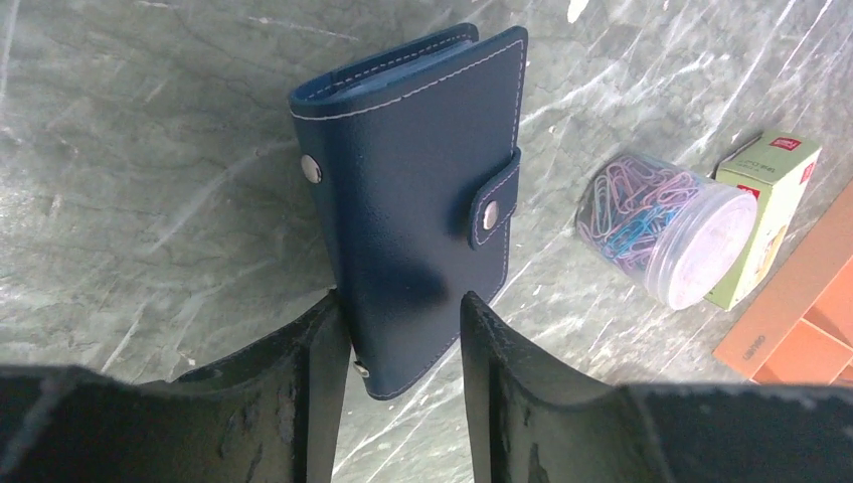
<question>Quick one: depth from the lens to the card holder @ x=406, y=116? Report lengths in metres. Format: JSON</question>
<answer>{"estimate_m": 0.10}</answer>
